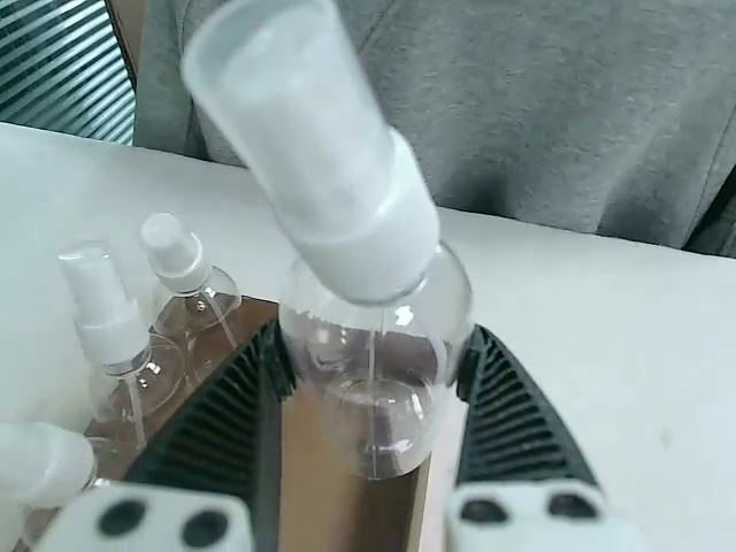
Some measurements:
How much more remote from the camera is the surface at (690, 290) than the surface at (458, 527) (millimeters)? Roughly is fine. Just the number. -> 332
How much more remote from the camera is the surface at (514, 217) than the surface at (530, 534) (millimeters)? Roughly is fine. Just the number. -> 356
How much more remote from the camera is the surface at (145, 96) than the surface at (380, 534) (millimeters)? Roughly is fine. Just the number. -> 179
Report the depth value at the surface at (514, 243). (in millimeters) Roughly is fine. Just the number. -> 431
Judging from the image, how far is the surface at (514, 217) from the surface at (690, 290) (millimeters)? Roughly is fine. Just the number. -> 145
